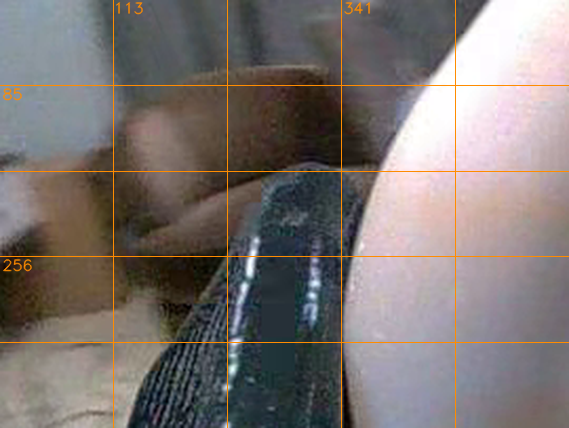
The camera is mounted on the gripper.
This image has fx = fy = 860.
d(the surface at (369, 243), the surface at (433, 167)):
0.9 cm
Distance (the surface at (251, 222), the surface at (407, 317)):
1.8 cm
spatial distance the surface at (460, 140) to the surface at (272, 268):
1.8 cm
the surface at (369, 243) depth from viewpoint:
6.6 cm
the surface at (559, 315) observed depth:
5.8 cm
